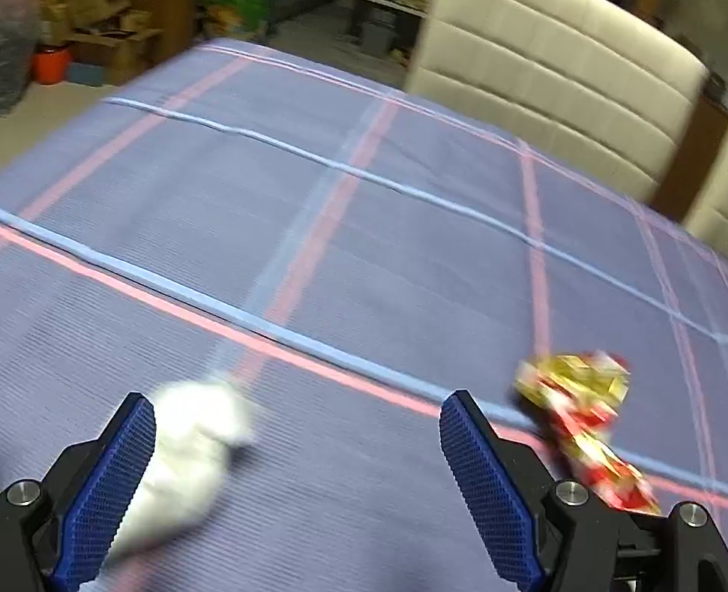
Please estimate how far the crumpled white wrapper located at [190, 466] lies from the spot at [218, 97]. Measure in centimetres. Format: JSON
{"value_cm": 32.2}
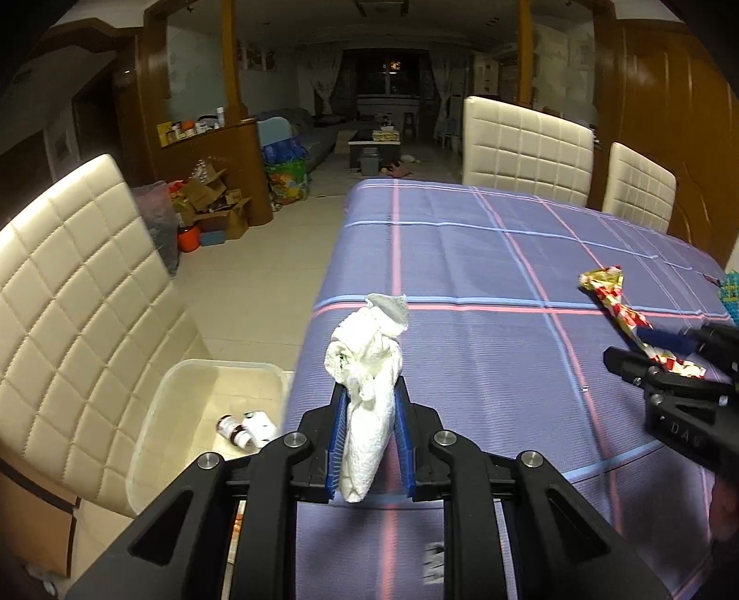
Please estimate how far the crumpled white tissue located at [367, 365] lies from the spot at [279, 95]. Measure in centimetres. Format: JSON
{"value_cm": 519.6}
